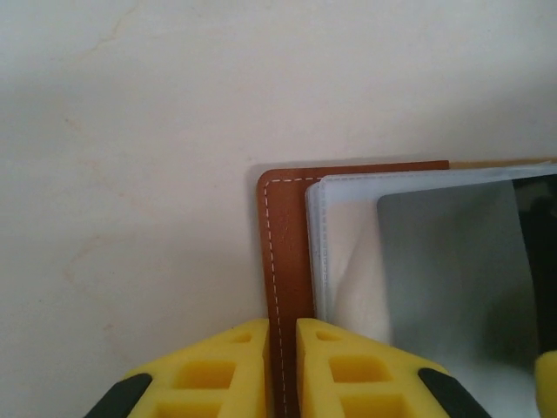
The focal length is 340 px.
1. Measure point (512, 57) to point (89, 395), straight line. (Unit: centimetres)
Measured point to point, point (512, 57) and point (89, 395) are 15.2 cm apart.
2. Measure point (379, 210) to point (372, 131), straight line. (Unit: centimetres)
Measured point to point, point (379, 210) and point (372, 131) are 2.3 cm apart.
3. Measure point (468, 46) to point (224, 304), straight line. (Unit: centimetres)
Measured point to point, point (468, 46) and point (224, 304) are 10.5 cm apart.
